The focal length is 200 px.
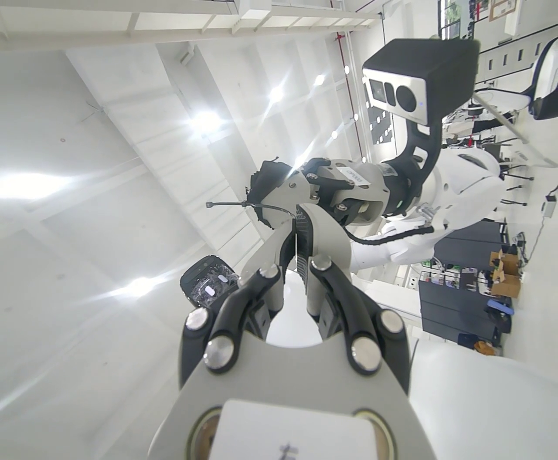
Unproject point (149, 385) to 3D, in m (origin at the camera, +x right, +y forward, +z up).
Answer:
(-2.033, 2.704, -2.372)

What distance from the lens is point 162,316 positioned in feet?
9.128

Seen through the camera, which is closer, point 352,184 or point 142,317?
point 352,184

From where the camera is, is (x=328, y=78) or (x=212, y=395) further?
(x=328, y=78)

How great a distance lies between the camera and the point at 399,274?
18.114 ft

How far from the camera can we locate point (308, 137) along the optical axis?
4.723m

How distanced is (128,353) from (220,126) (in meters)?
3.320

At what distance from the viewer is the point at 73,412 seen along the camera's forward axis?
6.806 feet

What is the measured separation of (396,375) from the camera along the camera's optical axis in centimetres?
6.2

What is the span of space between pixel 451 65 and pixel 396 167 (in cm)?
10.3

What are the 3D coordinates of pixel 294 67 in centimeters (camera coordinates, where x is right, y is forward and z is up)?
(-3.8, 426.2, 325.2)

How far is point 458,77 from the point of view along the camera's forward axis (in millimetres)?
120

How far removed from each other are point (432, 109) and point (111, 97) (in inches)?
109.75

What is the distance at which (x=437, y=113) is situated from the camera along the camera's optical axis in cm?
12.9

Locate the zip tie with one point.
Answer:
(245, 204)

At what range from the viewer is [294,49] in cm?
423.6

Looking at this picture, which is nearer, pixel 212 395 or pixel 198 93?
pixel 212 395

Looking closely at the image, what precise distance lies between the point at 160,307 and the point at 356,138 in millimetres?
6769
